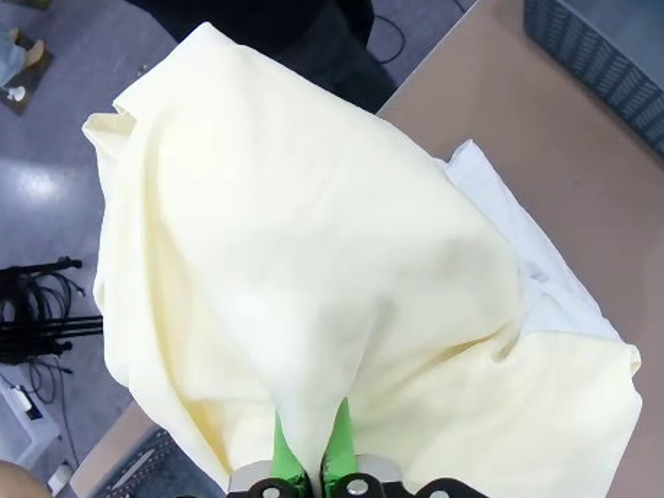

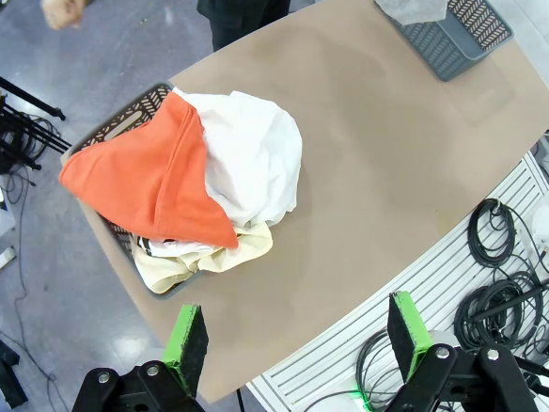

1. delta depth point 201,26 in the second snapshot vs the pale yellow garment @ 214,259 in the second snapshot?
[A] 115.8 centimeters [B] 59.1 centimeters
A
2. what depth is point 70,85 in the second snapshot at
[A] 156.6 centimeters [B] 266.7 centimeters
A
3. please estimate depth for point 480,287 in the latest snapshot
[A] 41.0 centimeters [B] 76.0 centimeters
B
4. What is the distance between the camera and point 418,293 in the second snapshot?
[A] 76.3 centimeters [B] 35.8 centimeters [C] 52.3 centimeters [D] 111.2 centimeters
A
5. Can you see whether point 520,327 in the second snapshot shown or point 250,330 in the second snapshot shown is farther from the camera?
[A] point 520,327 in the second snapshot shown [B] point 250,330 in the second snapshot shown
A
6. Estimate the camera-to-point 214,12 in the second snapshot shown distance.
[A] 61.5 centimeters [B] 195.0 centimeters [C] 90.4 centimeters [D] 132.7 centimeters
C
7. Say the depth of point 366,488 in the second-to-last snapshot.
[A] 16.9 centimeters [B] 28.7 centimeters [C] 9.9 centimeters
C
